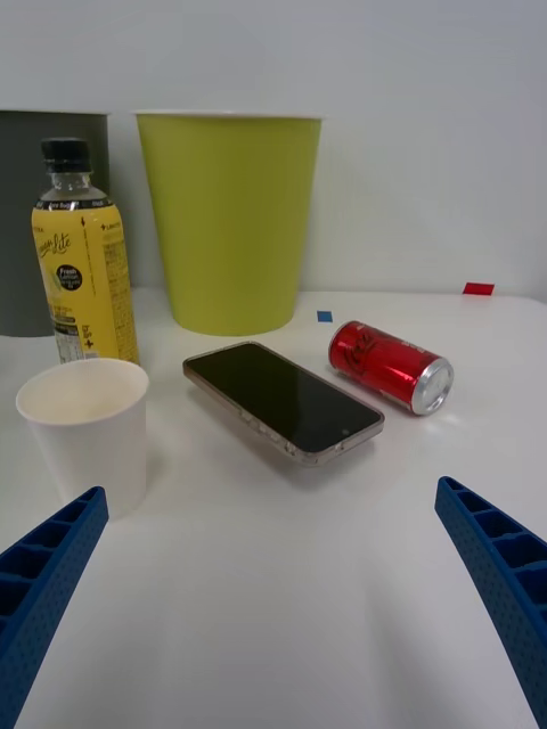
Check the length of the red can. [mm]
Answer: I make the red can about 113 mm.
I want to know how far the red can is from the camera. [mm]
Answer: I'd estimate 380 mm.
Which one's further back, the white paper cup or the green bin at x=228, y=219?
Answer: It's the green bin.
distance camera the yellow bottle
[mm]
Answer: That's 324 mm.
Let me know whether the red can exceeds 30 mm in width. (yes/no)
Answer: Yes.
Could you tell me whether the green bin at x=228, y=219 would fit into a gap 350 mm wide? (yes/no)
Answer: Yes.
